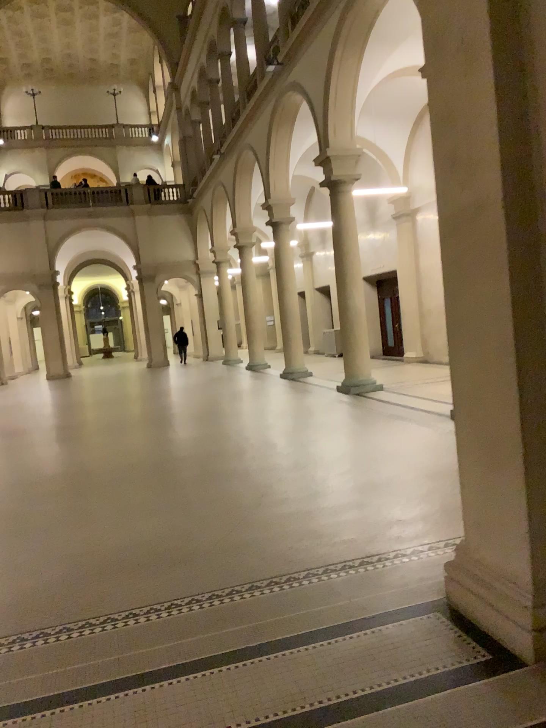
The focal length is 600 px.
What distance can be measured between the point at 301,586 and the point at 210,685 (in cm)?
103

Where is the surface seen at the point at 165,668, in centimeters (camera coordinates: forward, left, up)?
(291, 51, -150)

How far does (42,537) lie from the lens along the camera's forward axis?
4.87 meters

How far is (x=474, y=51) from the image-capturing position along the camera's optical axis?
2699 millimetres

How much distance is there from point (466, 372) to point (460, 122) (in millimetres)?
1206

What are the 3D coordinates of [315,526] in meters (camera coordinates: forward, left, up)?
(4.60, -0.33, -1.29)

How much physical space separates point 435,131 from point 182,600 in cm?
300

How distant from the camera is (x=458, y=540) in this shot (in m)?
3.66

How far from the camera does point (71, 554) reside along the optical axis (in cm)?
450

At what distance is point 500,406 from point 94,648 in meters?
2.40

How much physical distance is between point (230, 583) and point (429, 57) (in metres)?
3.23

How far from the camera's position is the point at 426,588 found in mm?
3424

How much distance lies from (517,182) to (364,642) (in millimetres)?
2274

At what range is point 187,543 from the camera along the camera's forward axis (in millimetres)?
4527

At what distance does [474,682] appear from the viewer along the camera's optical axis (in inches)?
101

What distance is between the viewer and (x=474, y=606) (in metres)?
3.02

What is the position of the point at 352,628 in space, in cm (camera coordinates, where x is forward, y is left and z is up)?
(309, -41, -139)

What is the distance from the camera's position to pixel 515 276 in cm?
266
